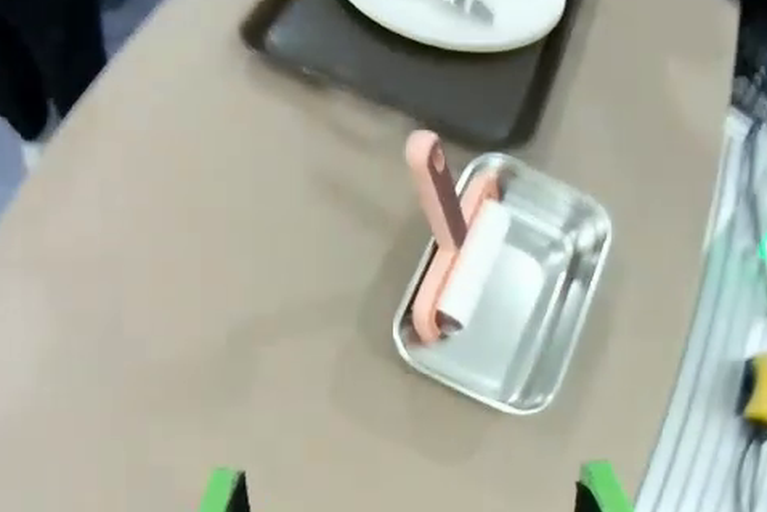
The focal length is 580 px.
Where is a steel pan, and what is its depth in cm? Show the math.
Location: (565, 265)
Endpoints: (458, 391), (559, 180)
Size in pixels = sqrt((559 - 458)^2 + (391 - 180)^2) = 234 px
Physical size: about 18.5 cm
Distance = focal length * physical size / size in pixels = 580 * 18.5 / 234 = 45.9 cm
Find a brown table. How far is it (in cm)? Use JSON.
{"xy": [167, 328], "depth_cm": 42.6}
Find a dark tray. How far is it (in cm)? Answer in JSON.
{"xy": [376, 69], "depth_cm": 50.6}
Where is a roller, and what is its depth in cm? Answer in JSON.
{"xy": [454, 246], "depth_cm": 40.3}
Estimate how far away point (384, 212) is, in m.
0.476
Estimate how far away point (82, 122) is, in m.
0.454
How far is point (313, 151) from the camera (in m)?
0.480
